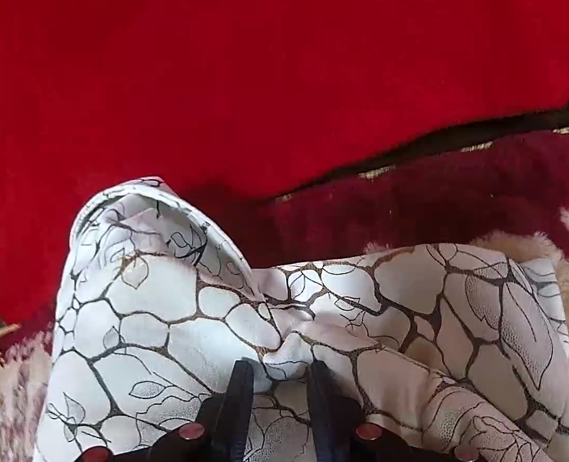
Prompt: For pixel [306, 449] and pixel [288, 23], whose distance to the camera is larger?
Response: pixel [288, 23]

Prompt: Verify: pixel [537, 379] has smaller depth from the camera than pixel [298, 240]. Reply YES or NO.
Response: YES

Prompt: What is the distance between the camera and pixel [501, 120], in centimeters? Just the number.
Response: 17.1

Prompt: Estimate the distance that separates pixel [288, 23] and pixel [306, 449]. (Unit: centimeters) Just the number.
Response: 23.6

Prompt: Checking: how far is pixel [416, 187] from pixel [537, 379], in centimeters? Just the number.
Response: 13.2

Prompt: I'm wondering how far pixel [298, 240] is from pixel [501, 120]. (Unit: centimeters) Just the number.
Response: 16.7

